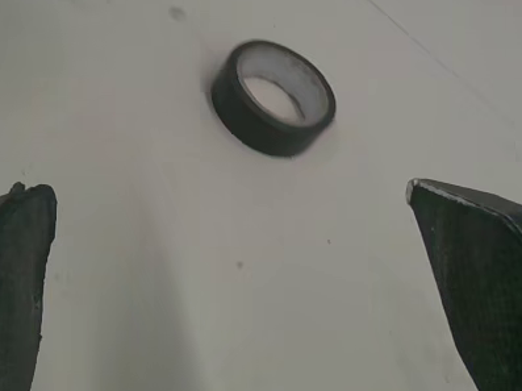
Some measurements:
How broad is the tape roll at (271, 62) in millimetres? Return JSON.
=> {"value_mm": 46}
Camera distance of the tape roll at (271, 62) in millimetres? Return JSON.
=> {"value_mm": 213}
